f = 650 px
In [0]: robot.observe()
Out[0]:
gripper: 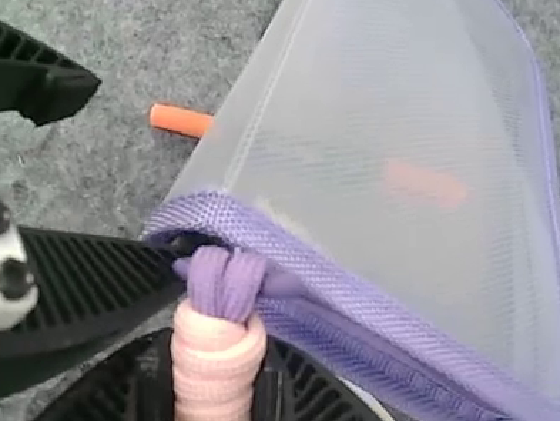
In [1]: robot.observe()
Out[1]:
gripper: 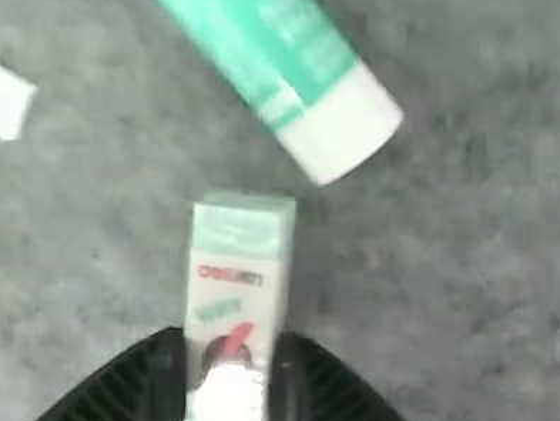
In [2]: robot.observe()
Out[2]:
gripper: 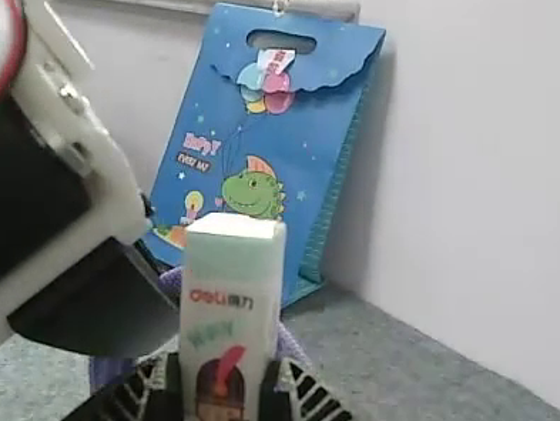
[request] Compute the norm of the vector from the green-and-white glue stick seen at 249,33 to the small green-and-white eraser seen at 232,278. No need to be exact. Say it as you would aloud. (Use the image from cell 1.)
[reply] four centimetres
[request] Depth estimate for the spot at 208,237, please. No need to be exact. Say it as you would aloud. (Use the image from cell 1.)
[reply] twelve centimetres
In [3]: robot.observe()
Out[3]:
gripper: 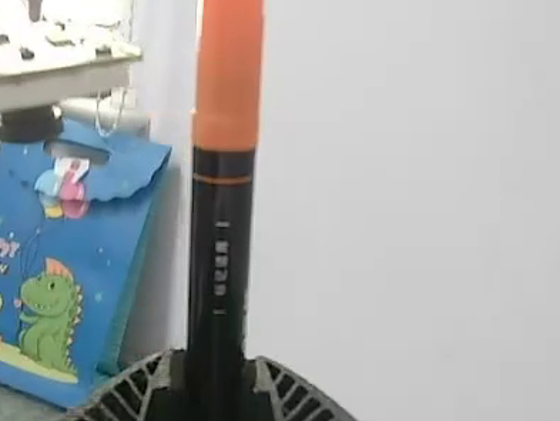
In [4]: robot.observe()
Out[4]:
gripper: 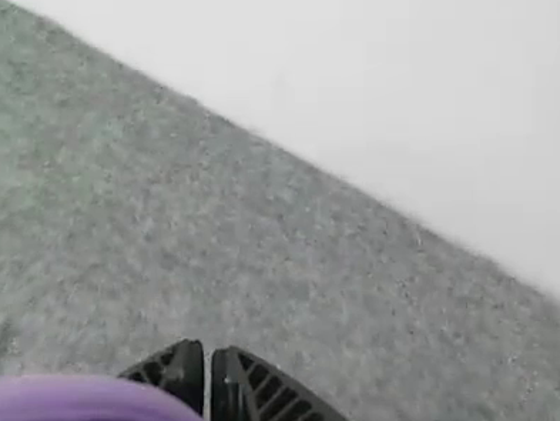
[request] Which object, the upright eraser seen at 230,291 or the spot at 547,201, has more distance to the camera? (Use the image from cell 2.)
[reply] the spot at 547,201
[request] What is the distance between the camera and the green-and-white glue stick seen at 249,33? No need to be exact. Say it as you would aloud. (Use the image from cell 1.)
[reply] eleven centimetres
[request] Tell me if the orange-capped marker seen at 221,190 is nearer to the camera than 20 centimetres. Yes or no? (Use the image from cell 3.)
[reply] yes
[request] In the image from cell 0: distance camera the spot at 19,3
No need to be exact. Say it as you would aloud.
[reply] twenty-eight centimetres
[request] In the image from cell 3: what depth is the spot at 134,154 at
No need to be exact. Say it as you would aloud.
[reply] sixty-six centimetres
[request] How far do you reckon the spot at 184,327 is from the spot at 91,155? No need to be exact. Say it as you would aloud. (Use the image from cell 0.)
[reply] seventeen centimetres
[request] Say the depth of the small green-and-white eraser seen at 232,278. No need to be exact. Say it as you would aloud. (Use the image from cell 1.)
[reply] twelve centimetres
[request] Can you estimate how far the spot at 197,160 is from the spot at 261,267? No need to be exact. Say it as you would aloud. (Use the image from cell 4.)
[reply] eight centimetres
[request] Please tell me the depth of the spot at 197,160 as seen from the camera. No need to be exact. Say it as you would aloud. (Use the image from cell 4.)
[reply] forty centimetres
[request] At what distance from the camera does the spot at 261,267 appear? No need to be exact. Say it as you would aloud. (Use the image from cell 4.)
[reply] thirty-seven centimetres
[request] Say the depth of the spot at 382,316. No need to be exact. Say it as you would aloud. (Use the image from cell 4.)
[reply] thirty-six centimetres
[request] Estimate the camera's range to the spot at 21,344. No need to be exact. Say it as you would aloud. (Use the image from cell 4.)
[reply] thirty-one centimetres
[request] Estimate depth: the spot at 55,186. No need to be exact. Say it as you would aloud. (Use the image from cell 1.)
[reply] thirteen centimetres
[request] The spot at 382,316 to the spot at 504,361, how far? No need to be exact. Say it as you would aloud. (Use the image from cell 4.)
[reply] seven centimetres
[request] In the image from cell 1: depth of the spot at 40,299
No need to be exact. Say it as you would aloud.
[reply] fourteen centimetres
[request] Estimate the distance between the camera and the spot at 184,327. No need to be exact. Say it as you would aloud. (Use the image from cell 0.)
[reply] twelve centimetres
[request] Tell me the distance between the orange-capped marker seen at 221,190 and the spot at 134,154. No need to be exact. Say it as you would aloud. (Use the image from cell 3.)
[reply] fifty-six centimetres
